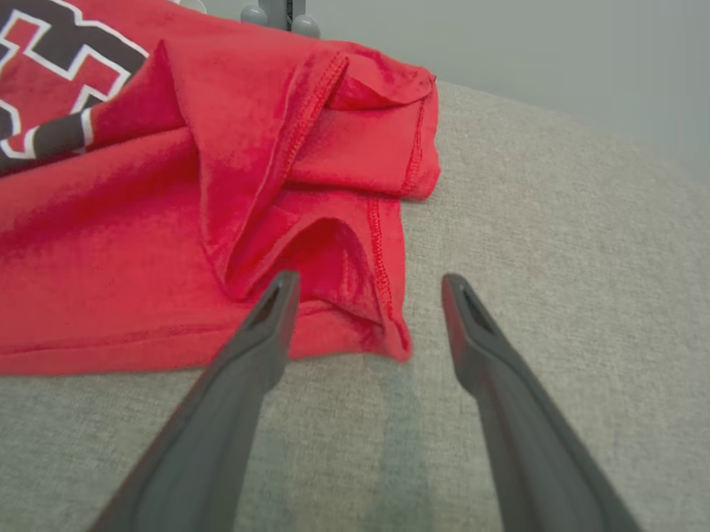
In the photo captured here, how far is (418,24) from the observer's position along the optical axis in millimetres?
464

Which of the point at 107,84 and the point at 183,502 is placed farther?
the point at 107,84

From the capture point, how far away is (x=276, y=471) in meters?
0.113

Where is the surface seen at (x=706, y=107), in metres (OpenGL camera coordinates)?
(0.484, 0.219, -0.450)

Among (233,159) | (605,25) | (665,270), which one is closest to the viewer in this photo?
(233,159)

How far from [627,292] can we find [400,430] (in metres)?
0.137

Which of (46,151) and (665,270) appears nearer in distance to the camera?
(46,151)

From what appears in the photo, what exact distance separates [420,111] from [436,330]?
0.440ft

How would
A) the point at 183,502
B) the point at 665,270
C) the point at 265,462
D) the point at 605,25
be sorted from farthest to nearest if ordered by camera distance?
the point at 605,25 > the point at 665,270 > the point at 265,462 > the point at 183,502

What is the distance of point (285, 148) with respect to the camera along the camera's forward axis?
14.8 centimetres

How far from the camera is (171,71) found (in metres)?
0.141

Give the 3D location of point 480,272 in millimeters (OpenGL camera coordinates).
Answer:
(57, -3, -162)

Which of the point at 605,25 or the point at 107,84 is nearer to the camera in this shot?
the point at 107,84

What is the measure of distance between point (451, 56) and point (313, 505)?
0.540 metres

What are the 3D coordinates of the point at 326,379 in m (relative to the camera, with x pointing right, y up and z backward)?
(-0.010, -0.040, -0.129)

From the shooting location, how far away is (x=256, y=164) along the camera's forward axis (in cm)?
14.1

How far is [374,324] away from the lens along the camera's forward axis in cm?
13.9

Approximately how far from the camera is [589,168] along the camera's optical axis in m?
0.222

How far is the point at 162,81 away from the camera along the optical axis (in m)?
0.141

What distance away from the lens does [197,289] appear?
0.436 ft

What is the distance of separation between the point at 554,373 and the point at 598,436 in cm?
2.8

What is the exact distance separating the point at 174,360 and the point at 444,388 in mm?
94

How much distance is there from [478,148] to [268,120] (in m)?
0.128
